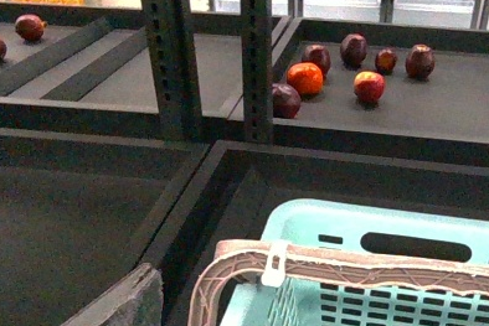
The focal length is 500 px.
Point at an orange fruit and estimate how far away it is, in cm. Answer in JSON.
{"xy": [304, 76], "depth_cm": 122.4}
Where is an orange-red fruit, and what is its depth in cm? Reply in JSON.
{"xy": [370, 83], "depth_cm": 121.1}
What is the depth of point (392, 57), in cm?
140.7
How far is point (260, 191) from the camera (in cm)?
83.7
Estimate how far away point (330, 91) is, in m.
1.30
